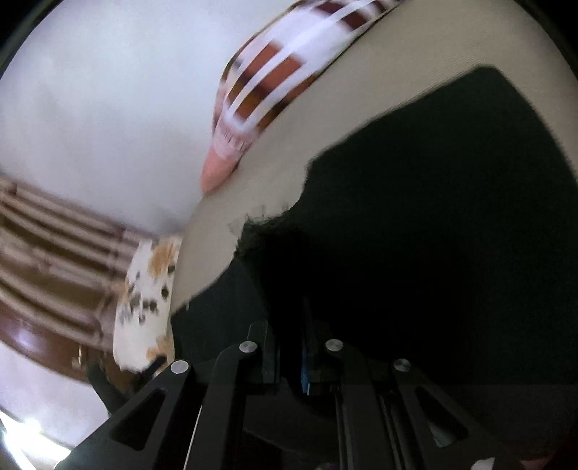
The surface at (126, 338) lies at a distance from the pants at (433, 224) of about 101.4 centimeters.
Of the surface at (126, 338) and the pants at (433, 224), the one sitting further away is the surface at (126, 338).
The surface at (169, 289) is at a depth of 72.6 centimeters.
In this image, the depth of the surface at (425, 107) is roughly 13.0 centimeters.
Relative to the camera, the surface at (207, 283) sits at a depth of 41.4 centimeters.
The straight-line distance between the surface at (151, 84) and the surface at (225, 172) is 39.2 centimeters.
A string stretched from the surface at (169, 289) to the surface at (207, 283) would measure 42.6 centimeters.
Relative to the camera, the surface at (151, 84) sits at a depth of 43.1 centimeters.
